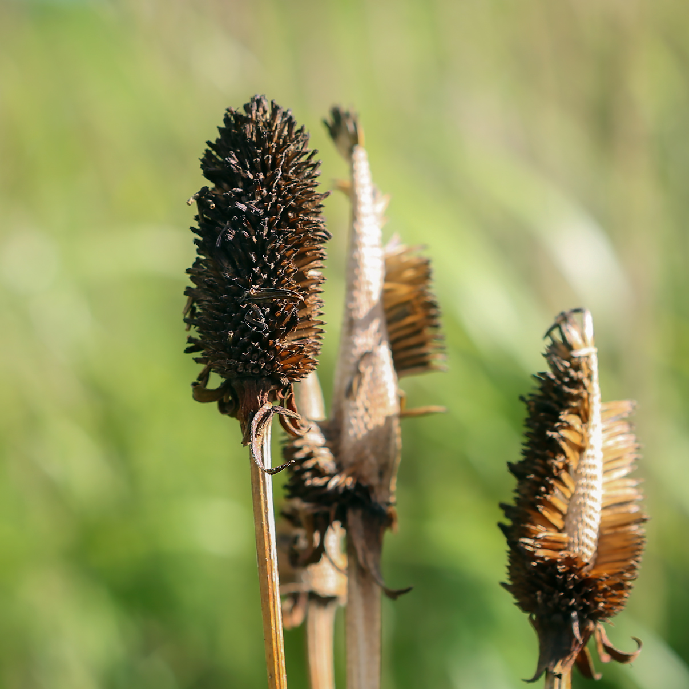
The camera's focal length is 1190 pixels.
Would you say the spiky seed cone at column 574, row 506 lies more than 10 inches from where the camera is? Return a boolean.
false
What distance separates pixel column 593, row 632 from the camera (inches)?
6.3 inches
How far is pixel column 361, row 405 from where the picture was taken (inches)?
6.4 inches
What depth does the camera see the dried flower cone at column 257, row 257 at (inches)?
5.6 inches
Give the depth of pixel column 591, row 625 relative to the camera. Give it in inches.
6.1 inches
